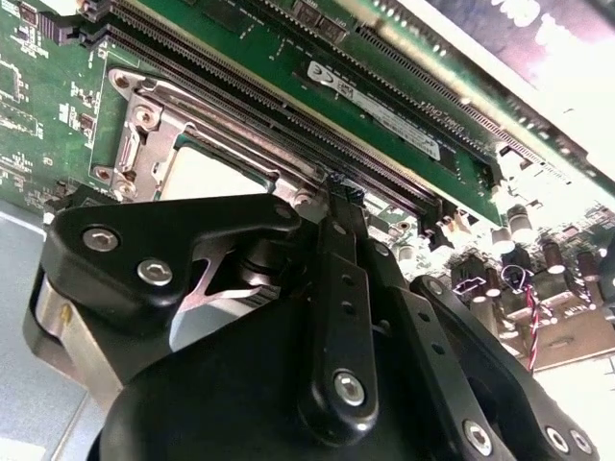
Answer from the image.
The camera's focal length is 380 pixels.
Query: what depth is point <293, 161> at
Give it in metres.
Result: 0.151 m
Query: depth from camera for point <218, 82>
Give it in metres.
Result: 0.129 m
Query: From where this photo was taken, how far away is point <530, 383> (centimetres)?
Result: 8.8 cm
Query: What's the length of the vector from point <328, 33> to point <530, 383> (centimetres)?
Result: 10.7 cm
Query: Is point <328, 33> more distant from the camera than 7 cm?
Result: Yes
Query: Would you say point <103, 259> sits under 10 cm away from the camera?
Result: Yes
